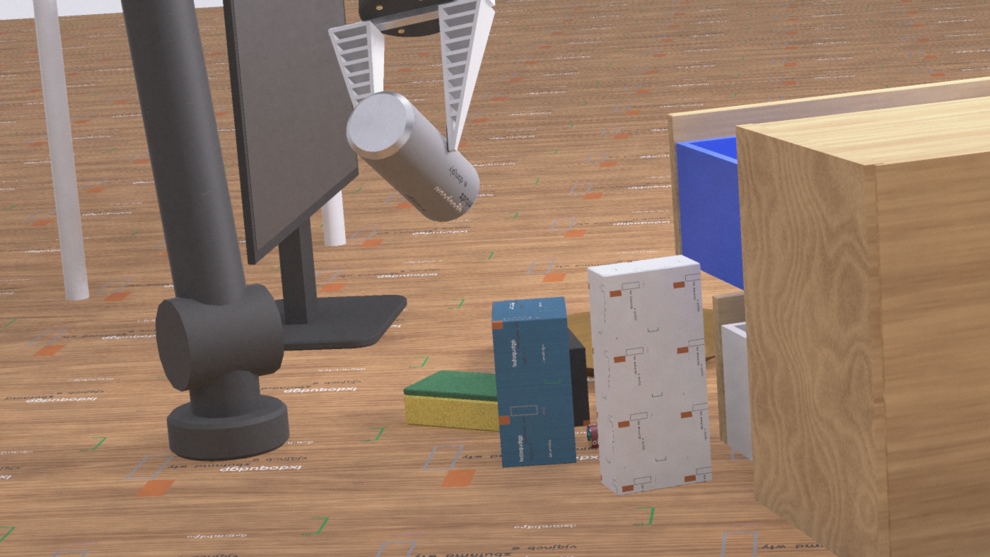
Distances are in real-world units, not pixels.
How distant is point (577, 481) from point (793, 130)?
37.5cm

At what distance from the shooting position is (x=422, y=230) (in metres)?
3.165

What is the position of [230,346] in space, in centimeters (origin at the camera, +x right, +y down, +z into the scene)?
(-23.7, 6.1, 212.3)

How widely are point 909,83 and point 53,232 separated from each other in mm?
1630

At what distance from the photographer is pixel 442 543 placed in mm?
1856

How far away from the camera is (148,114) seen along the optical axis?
2.140 meters

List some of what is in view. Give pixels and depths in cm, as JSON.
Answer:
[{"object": "box", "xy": [533, 382], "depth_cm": 203.1}]

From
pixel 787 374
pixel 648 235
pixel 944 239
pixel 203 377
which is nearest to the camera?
pixel 944 239

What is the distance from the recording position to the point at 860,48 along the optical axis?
4.753 m

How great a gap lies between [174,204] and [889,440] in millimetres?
756

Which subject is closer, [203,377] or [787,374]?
[787,374]

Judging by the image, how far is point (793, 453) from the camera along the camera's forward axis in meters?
1.818

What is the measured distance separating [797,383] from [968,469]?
6.32 inches

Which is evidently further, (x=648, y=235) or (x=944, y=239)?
(x=648, y=235)

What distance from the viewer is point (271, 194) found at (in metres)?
2.436

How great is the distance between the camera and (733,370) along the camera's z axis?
198.1 centimetres

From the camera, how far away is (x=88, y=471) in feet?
6.989

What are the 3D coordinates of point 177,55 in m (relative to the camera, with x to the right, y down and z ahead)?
(-0.286, -0.201, 2.132)
